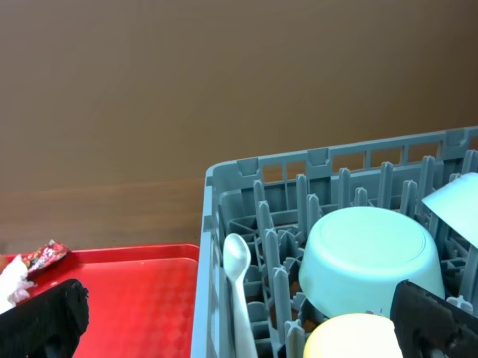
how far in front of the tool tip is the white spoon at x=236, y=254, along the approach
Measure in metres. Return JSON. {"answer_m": 0.192}
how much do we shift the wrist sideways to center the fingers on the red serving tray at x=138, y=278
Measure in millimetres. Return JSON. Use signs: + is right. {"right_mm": -124}
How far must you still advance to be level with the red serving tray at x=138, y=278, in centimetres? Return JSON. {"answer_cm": 23.4}
